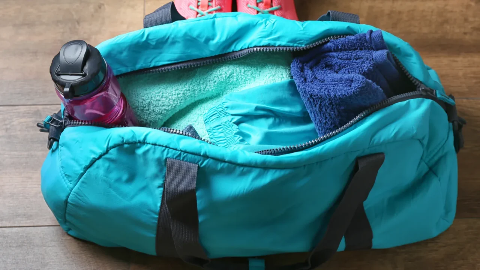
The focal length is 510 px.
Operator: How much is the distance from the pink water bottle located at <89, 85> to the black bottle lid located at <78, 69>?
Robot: About 2.3 cm.
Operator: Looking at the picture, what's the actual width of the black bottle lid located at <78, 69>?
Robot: About 6.9 cm.
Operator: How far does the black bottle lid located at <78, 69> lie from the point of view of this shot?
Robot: About 61.3 cm.
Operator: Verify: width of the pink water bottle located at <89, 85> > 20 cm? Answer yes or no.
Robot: No.
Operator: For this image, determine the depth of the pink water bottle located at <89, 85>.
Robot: About 62.0 cm.
